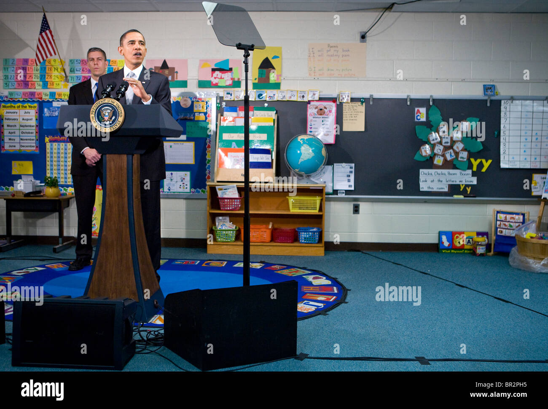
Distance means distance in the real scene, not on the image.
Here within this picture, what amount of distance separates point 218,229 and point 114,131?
244cm

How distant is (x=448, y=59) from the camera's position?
468cm

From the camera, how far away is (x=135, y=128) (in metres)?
2.25

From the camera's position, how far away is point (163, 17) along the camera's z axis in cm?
474

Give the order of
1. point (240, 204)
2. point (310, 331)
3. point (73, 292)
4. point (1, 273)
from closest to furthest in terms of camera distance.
1. point (310, 331)
2. point (73, 292)
3. point (1, 273)
4. point (240, 204)

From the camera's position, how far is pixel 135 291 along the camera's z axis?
2.32m

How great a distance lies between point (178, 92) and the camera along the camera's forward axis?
475 centimetres

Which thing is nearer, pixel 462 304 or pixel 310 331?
pixel 310 331

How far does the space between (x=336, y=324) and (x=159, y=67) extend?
11.5 ft

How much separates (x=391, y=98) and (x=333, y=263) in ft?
6.30

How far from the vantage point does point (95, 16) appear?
15.6 feet

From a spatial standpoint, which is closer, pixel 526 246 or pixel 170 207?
pixel 526 246

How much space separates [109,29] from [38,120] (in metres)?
1.25

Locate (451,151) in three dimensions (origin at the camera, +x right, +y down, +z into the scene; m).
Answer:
(1.89, -0.57, 4.71)

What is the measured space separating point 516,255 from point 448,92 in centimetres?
181

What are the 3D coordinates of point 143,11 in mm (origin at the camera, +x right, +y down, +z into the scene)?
(-1396, -2070, 4738)

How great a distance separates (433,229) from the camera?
4801 millimetres

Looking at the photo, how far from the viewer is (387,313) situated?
8.86 ft

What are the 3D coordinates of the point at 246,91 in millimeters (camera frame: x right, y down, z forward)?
(-129, -528, 2059)

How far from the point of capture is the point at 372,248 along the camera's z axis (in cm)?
484

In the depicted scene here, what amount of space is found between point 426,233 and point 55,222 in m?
4.10

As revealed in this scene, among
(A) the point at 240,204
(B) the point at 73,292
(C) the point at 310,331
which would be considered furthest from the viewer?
(A) the point at 240,204

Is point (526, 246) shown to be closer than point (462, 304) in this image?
No
